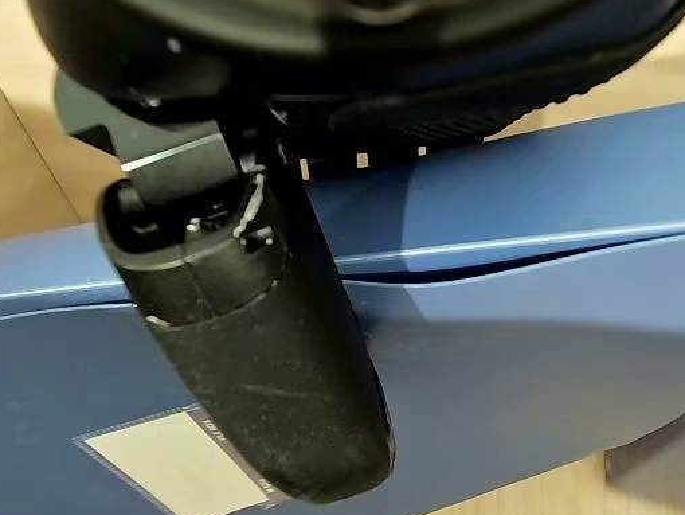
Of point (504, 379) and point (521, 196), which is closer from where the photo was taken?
point (521, 196)

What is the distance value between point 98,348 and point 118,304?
0.015 metres

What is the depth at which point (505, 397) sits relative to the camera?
0.114 m

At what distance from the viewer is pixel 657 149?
8.7 centimetres

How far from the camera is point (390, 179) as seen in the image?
92mm

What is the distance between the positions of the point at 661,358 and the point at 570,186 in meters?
0.065

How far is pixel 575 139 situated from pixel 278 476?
96 mm

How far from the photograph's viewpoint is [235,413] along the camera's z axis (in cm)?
6.2

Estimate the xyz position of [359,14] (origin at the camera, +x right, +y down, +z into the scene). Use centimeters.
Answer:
(0.2, -2.8, 4.7)

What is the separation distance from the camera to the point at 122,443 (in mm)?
109

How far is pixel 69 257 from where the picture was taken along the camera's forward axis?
0.082 metres

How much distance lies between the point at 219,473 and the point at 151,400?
0.043 metres

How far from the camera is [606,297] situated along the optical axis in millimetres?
86

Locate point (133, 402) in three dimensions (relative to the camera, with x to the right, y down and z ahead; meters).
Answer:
(-0.051, 0.036, 0.099)

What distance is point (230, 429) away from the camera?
65 mm

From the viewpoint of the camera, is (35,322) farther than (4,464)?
No
